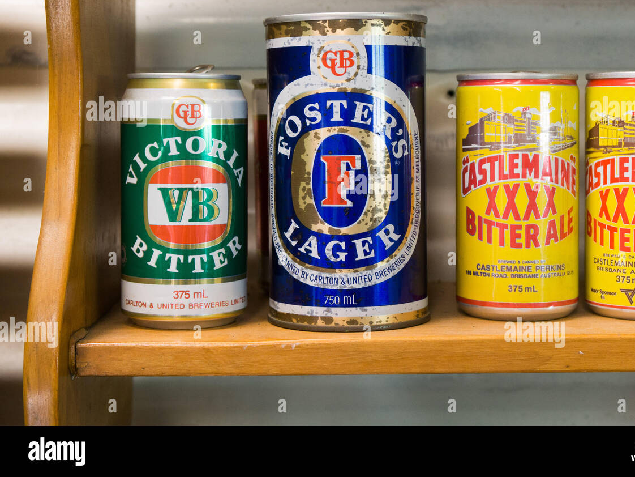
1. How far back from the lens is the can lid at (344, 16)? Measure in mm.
549 millimetres
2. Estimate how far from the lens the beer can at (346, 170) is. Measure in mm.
556 millimetres
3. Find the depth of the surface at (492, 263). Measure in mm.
574 millimetres
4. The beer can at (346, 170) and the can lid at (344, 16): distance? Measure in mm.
78 millimetres
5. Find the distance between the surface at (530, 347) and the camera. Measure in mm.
553 millimetres
